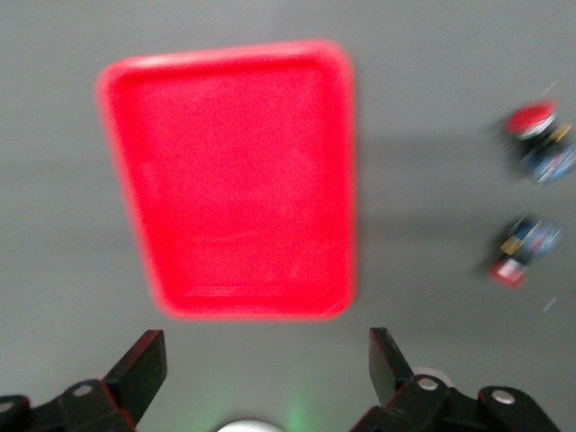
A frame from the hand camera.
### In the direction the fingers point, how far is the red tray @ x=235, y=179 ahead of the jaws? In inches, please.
Approximately 10.9 inches

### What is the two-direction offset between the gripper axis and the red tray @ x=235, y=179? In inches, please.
Left by 2.3 inches, up by 3.5 inches

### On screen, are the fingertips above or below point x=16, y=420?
Above

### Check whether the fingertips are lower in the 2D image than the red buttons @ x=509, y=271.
Yes

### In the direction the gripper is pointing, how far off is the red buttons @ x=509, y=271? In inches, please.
Approximately 11.0 inches

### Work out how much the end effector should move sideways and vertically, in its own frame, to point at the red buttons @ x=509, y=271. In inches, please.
Right by 11.5 inches, down by 1.1 inches

